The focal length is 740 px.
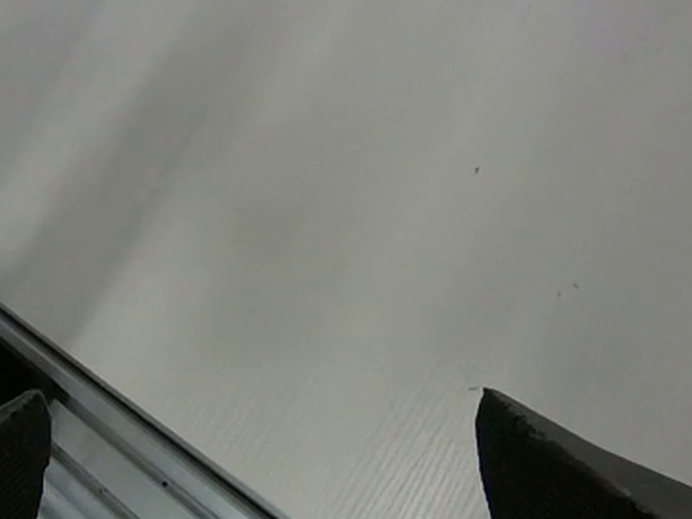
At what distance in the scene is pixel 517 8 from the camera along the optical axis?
0.428 m

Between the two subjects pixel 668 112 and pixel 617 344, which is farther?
pixel 668 112

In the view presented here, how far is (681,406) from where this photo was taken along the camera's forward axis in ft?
1.049

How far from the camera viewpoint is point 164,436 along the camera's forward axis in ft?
1.377

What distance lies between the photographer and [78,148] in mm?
537

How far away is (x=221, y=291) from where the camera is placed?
437mm

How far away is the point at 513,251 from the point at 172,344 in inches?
8.03

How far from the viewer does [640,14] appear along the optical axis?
39.7 cm

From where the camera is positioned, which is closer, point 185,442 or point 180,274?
point 185,442

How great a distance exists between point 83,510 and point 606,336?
0.304 m

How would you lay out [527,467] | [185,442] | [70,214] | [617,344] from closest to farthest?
[527,467] < [617,344] < [185,442] < [70,214]

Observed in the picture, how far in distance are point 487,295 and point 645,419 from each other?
0.298 feet

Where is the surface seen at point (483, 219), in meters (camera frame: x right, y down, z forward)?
(0.069, -0.020, 0.387)

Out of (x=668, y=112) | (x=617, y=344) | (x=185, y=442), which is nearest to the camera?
(x=617, y=344)

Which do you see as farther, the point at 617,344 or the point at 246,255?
the point at 246,255

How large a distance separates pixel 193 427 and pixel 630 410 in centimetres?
22.6

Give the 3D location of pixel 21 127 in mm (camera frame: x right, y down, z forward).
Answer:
(-261, -107, 576)

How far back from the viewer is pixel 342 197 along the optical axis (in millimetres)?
427

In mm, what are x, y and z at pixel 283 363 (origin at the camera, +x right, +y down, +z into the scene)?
(-34, 57, 401)

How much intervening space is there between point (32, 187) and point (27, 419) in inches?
18.09

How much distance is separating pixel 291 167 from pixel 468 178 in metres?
0.110

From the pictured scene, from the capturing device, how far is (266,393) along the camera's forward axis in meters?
0.398

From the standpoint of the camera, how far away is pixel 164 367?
16.98 inches
